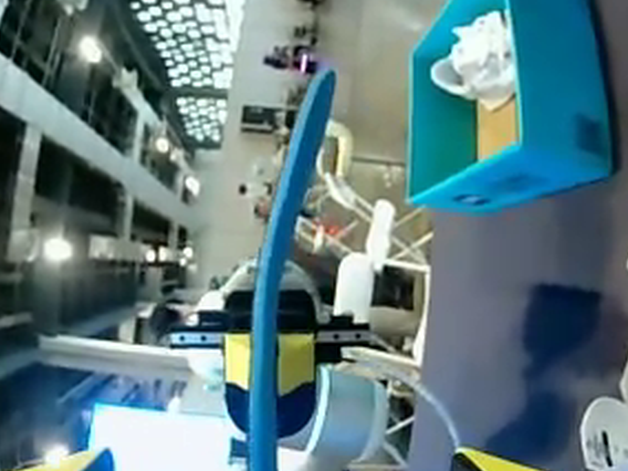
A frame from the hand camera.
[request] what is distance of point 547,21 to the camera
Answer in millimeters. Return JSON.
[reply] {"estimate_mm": 474}
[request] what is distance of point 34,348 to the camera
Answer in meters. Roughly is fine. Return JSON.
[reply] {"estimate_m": 6.10}
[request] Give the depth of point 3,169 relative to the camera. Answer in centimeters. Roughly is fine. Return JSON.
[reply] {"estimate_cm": 542}
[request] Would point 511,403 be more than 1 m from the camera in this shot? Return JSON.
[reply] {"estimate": false}
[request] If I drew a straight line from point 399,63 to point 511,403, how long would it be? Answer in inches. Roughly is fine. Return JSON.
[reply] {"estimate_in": 154}
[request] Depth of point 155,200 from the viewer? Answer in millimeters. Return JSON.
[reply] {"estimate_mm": 7679}
